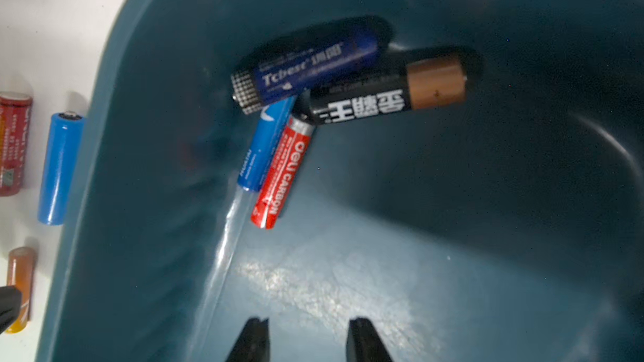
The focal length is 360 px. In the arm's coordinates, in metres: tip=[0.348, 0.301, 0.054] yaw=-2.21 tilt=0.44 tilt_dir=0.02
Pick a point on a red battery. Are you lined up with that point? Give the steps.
Red battery: pixel (12, 104)
Going straight down, the gripper lands at: (331, 263)
Error right in the picture ≈ -0.150 m
Error up in the picture ≈ 0.056 m
Picture right, in the arm's axes = (cos(yaw), sin(yaw)) = (cos(-2.21), sin(-2.21)) = (-0.597, -0.803)
Picture up, in the arm's axes = (-sin(yaw), cos(yaw)) = (0.803, -0.597)
Move = error right · picture right + error up · picture up = -0.150 · (-0.597, -0.803) + 0.056 · (0.803, -0.597) = (0.135, 0.087) m
Goal = tip + move = (0.348, 0.301) + (0.135, 0.087) = (0.483, 0.388) m
Distance to move = √(0.135² + 0.087²) = 0.161 m
Lined up (within 0.02 m)? 0.161 ≥ 0.02, so no
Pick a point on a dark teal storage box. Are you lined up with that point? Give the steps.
Dark teal storage box: pixel (556, 231)
Going straight down, the gripper lands at: (331, 263)
Error right in the picture ≈ 0.074 m
Error up in the picture ≈ 0.020 m
Picture right, in the arm's axes = (cos(yaw), sin(yaw)) = (cos(-2.21), sin(-2.21)) = (-0.597, -0.803)
Picture up, in the arm's axes = (-sin(yaw), cos(yaw)) = (0.803, -0.597)
Move = error right · picture right + error up · picture up = 0.074 · (-0.597, -0.803) + 0.020 · (0.803, -0.597) = (-0.028, -0.071) m
Goal = tip + move = (0.348, 0.301) + (-0.028, -0.071) = (0.320, 0.230) m
Distance to move = √((-0.028)² + (-0.071)²) = 0.076 m
Lined up (within 0.02 m)? 0.076 ≥ 0.02, so no
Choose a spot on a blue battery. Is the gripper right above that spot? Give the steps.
Blue battery: pixel (64, 123)
Going straight down, the gripper lands at: (331, 263)
Error right in the picture ≈ -0.120 m
Error up in the picture ≈ 0.048 m
Picture right, in the arm's axes = (cos(yaw), sin(yaw)) = (cos(-2.21), sin(-2.21)) = (-0.597, -0.803)
Picture up, in the arm's axes = (-sin(yaw), cos(yaw)) = (0.803, -0.597)
Move = error right · picture right + error up · picture up = -0.120 · (-0.597, -0.803) + 0.048 · (0.803, -0.597) = (0.110, 0.068) m
Goal = tip + move = (0.348, 0.301) + (0.110, 0.068) = (0.458, 0.369) m
Distance to move = √(0.110² + 0.068²) = 0.129 m
Lined up (within 0.02 m)? 0.129 ≥ 0.02, so no
